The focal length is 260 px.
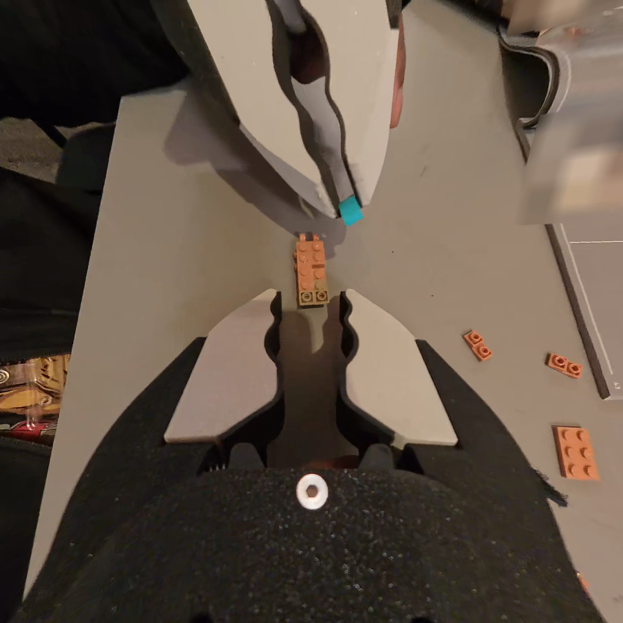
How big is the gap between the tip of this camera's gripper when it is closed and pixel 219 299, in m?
0.057

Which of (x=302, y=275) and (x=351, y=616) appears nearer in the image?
(x=351, y=616)

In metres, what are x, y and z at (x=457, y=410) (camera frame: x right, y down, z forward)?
(0.039, 0.026, 0.070)

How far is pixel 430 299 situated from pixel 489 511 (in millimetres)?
124

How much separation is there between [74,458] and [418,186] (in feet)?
0.849

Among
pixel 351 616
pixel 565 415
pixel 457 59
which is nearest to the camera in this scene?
pixel 351 616

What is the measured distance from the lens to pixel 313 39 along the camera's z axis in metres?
0.123

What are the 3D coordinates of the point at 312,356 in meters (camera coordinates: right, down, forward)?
(0.001, 0.026, 0.149)

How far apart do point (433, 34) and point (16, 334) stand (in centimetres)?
38.7

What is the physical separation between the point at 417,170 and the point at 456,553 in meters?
0.206

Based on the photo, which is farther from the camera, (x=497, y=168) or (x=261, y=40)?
(x=497, y=168)

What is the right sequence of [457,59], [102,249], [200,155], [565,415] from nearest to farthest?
[565,415] < [102,249] < [200,155] < [457,59]

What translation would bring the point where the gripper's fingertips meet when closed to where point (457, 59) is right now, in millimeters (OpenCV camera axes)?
(120, -197, 71)

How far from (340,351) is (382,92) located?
0.382 ft

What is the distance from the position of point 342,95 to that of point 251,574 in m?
0.133

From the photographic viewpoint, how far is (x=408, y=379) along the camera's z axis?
79 millimetres

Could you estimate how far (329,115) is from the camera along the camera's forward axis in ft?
0.650

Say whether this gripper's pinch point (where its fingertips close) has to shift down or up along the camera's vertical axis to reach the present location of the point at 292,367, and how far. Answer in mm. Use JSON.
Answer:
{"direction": "down", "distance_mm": 41}

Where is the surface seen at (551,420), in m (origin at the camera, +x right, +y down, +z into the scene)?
(0.129, 0.059, 0.141)

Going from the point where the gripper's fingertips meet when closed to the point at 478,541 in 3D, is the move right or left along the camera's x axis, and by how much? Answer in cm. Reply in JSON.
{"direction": "right", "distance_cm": 2.8}

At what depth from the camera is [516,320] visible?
0.511 feet

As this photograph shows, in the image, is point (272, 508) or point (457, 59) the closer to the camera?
point (272, 508)

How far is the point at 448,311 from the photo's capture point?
157mm

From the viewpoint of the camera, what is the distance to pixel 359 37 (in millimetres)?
88

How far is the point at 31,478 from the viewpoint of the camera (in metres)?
0.155

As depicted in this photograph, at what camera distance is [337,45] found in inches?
3.53

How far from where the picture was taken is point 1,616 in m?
0.141
